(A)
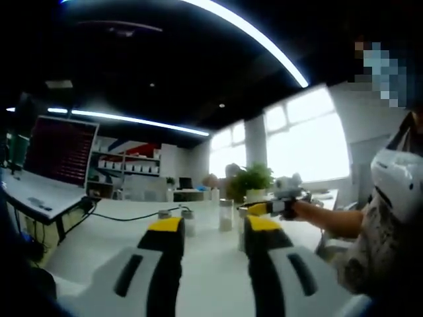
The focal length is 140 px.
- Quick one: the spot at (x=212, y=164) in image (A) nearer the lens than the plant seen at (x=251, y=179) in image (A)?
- Nope
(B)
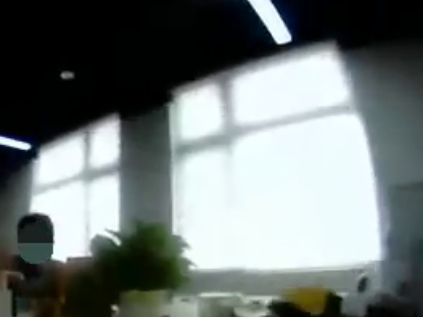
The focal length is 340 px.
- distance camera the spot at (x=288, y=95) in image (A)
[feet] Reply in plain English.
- The camera is 8.4 feet from the spot at (x=288, y=95) in image (A).
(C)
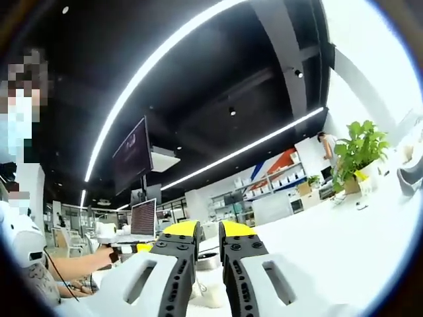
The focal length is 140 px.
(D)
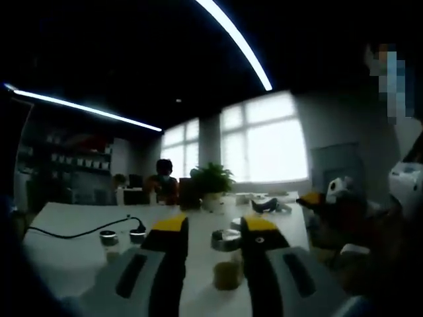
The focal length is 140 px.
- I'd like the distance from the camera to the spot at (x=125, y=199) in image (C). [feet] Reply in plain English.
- Maybe 17.2 feet.
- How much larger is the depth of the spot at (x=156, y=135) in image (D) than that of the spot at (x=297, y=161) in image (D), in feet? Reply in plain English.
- Roughly 9.7 feet.
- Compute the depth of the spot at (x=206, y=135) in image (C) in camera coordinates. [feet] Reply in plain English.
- 12.4 feet from the camera.
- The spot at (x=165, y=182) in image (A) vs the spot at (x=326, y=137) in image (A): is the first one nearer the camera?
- Yep
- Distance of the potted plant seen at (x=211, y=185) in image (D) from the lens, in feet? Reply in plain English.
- Its depth is about 3.6 feet.
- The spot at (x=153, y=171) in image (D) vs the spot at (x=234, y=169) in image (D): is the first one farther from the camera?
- Yep
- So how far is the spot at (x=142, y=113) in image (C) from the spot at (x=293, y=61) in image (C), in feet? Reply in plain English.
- Roughly 10.8 feet.
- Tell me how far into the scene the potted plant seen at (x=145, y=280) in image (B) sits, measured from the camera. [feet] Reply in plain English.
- Its depth is about 3.4 feet.
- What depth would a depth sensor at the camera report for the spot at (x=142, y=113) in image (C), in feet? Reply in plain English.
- 8.6 feet from the camera.
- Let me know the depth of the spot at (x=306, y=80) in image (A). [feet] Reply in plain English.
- Depth: 5.8 feet.
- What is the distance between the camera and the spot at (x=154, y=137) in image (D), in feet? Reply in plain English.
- The depth is 17.2 feet.
